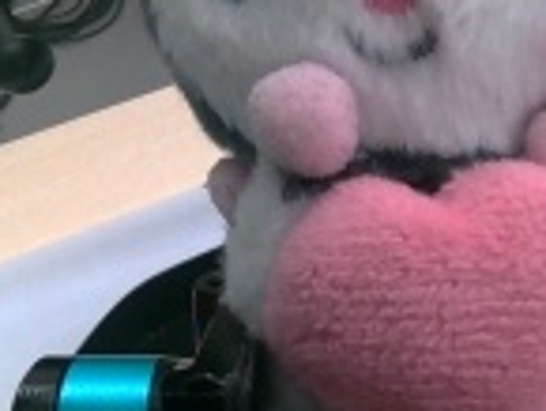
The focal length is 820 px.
- So how far away from us is pixel (35, 284) in this picture in centimeters?
- Approximately 32.5 centimetres
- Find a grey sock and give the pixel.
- Not in frame
- From the camera's viewpoint, is pixel (269, 367) closer in than pixel (141, 156)? Reply YES or NO.
- YES
- Give a pixel on a small plush toy, and its distance along the optical axis in centimeters.
- (427, 213), 5.6 centimetres
